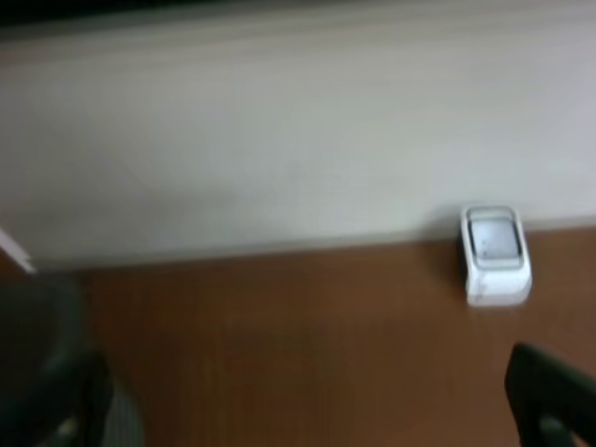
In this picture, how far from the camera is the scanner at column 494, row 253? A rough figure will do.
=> 60 cm.
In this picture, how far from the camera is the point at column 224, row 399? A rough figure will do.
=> 57 cm.
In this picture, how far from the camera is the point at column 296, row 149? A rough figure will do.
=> 58 cm.
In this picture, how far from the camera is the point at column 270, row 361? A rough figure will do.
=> 60 cm.
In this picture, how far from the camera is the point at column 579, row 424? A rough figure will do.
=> 7 cm.
